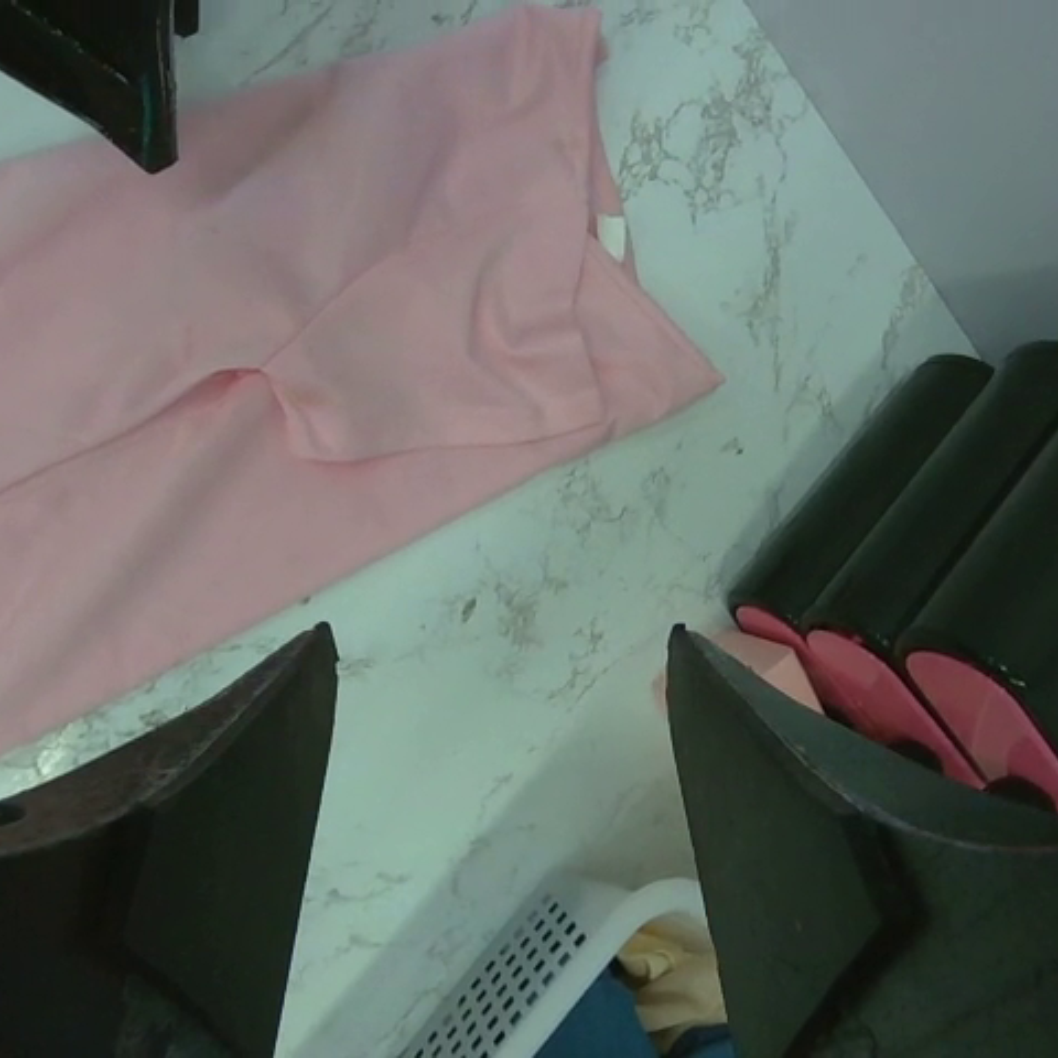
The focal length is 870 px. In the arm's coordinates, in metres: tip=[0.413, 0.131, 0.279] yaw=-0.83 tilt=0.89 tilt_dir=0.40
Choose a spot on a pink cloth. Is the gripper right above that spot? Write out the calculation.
Pink cloth: at (124, 408)
Where the gripper would land: (278, 556)
Error right in the image ≈ -0.064 m
Error up in the image ≈ 0.064 m
Image right, in the arm's axes = (cos(yaw), sin(yaw)) = (cos(-0.83), sin(-0.83)) = (0.675, -0.738)
Image up, in the arm's axes = (-sin(yaw), cos(yaw)) = (0.738, 0.675)
Move = error right × image right + error up × image up = -0.064 × (0.675, -0.738) + 0.064 × (0.738, 0.675) = (0.004, 0.090) m
Goal = tip + move = (0.413, 0.131) + (0.004, 0.090) = (0.417, 0.221) m
Length of the move = √(0.004² + 0.090²) = 0.090 m
Lined up (within 0.02 m)? 0.090 ≥ 0.02, so no
